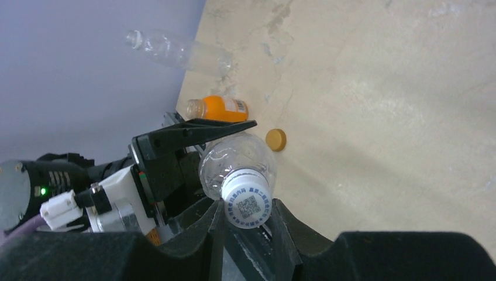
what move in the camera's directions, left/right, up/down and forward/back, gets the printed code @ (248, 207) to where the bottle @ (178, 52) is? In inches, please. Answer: Left by 5.5 inches, then up by 8.2 inches, then forward by 13.4 inches.
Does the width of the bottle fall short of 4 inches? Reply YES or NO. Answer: YES.
